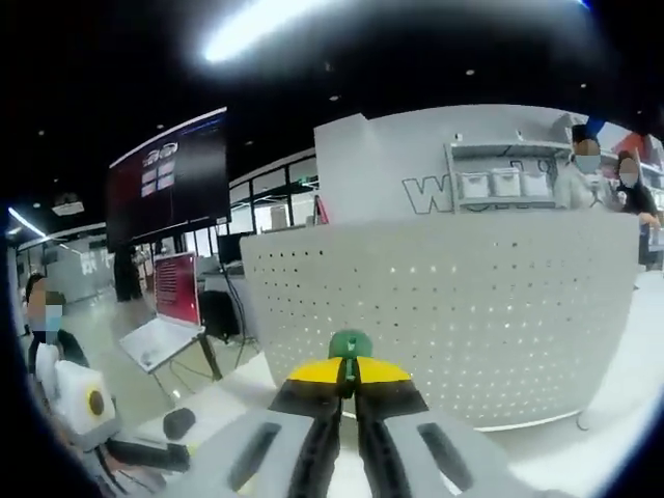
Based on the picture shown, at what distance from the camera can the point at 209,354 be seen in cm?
68.5

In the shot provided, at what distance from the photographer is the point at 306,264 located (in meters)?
0.330

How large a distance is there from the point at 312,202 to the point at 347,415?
367.5cm

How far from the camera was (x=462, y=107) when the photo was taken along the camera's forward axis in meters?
2.054

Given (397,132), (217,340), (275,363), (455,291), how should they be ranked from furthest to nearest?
(397,132)
(217,340)
(275,363)
(455,291)

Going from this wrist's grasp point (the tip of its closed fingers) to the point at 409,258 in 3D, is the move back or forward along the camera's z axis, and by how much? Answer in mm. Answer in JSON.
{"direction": "forward", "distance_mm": 133}

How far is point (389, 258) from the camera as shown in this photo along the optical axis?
0.890 feet

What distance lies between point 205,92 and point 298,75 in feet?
3.546

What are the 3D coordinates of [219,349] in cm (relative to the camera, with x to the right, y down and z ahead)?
(-135.9, 101.4, 191.8)

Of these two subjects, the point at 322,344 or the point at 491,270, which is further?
the point at 322,344

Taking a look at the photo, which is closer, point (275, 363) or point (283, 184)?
point (275, 363)

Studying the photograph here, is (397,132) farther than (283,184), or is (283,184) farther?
(283,184)

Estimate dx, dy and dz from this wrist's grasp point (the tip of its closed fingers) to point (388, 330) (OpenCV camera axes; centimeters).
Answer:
(4.8, 5.0, 16.1)

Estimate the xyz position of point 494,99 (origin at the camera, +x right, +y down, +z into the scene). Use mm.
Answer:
(1913, -2009, 1784)

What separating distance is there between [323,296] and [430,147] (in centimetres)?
271.8

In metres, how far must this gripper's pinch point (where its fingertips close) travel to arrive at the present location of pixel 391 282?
0.156

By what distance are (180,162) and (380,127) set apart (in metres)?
2.744

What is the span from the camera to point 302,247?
0.327 m

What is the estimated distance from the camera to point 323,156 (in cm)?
282.6

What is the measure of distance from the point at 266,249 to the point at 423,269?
0.850ft

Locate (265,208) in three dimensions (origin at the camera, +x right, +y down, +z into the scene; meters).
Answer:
(-1.690, -0.984, 4.310)

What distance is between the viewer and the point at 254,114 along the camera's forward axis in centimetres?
230.7

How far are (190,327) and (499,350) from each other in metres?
0.789

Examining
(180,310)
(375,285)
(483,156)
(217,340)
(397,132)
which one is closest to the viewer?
(375,285)

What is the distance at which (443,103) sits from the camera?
212.1 cm

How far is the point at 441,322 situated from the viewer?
0.833 ft

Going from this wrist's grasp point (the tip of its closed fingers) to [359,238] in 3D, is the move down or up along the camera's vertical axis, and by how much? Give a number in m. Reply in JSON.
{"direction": "up", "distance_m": 0.077}
